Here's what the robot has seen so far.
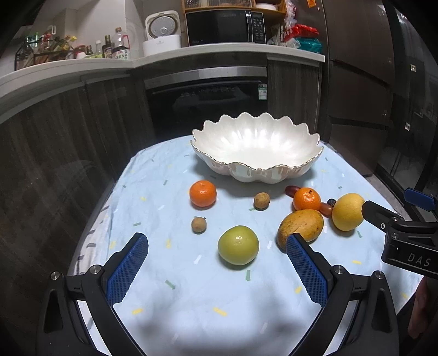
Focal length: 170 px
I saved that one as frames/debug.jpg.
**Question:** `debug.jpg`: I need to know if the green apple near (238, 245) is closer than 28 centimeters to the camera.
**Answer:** Yes

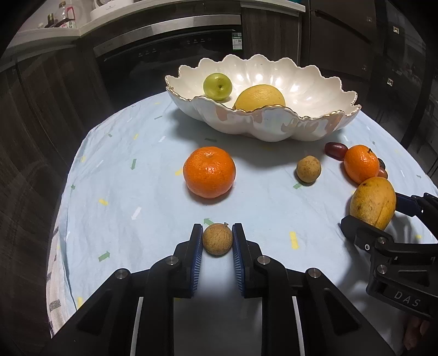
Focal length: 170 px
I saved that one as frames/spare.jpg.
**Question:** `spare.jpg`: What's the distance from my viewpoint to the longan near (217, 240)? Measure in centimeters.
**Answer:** Roughly 10.4 centimeters

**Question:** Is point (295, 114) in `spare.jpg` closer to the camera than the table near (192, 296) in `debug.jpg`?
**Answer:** Yes

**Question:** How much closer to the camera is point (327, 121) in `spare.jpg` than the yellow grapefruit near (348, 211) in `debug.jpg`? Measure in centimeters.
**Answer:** 5.7 centimeters

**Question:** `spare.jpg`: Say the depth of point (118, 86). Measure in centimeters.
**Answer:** Roughly 49.9 centimeters

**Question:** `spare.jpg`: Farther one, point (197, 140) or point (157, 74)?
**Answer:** Point (157, 74)

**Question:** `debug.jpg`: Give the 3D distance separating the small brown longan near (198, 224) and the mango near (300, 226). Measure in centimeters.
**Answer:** Roughly 13.8 centimeters

